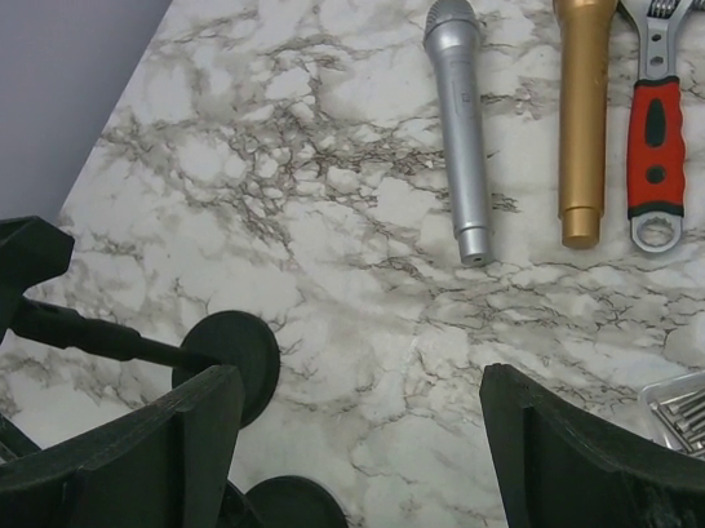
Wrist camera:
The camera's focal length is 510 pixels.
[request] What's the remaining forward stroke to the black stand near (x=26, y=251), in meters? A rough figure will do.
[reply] 0.11 meters.
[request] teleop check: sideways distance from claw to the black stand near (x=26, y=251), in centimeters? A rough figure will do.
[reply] 18 centimeters to the left.
